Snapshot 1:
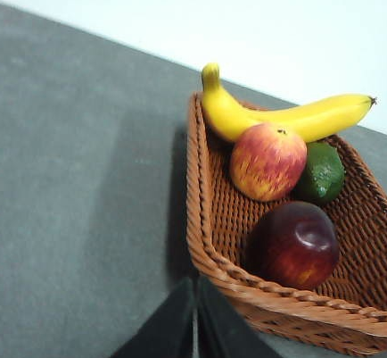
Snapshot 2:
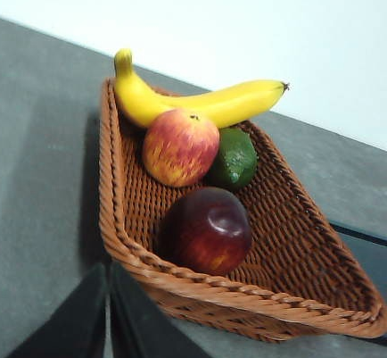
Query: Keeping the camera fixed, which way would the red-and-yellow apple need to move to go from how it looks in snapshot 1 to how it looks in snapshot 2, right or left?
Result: left
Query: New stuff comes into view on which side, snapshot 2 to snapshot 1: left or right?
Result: left
